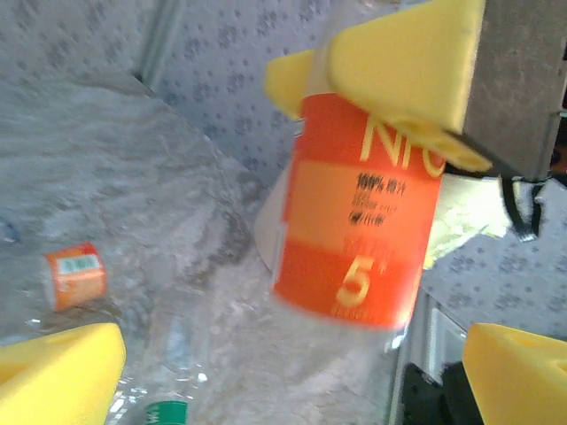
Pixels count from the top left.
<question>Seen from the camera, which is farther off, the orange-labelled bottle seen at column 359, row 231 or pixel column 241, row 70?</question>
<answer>pixel column 241, row 70</answer>
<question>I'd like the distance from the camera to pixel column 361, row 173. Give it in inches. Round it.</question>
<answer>approximately 4 in</answer>
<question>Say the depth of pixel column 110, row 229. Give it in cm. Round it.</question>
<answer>approximately 43 cm</answer>
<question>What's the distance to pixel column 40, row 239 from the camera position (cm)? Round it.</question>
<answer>approximately 38 cm</answer>
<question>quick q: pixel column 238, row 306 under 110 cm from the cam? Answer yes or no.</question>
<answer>yes</answer>
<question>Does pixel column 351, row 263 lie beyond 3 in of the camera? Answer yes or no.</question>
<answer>yes</answer>
